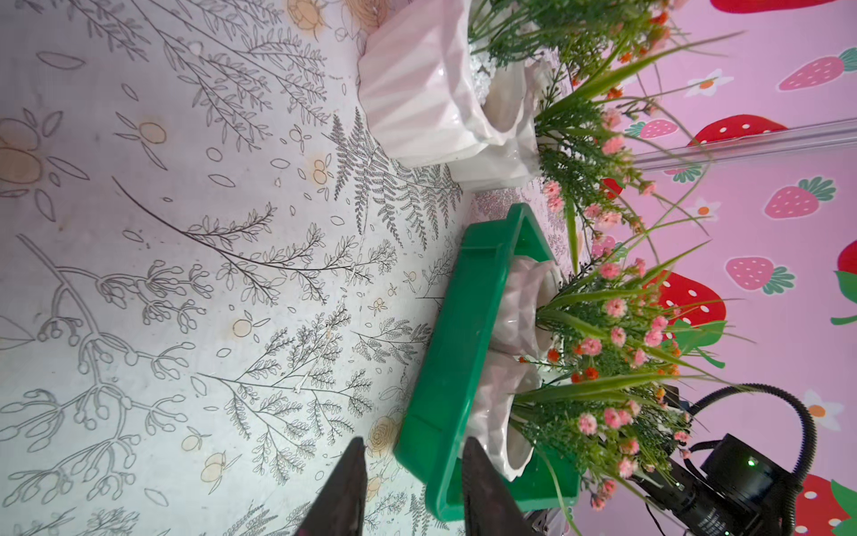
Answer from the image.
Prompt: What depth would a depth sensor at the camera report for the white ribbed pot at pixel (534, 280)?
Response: Close to 26.0 cm.

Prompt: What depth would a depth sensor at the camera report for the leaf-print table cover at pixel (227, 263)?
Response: Close to 15.0 cm.

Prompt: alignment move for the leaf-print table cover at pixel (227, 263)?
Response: Translate 9.6 cm left and 2.6 cm up.

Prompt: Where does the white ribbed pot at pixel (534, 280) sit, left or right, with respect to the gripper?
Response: That's right.

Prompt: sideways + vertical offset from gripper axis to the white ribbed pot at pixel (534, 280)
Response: Go 9.9 cm right and 3.2 cm down.

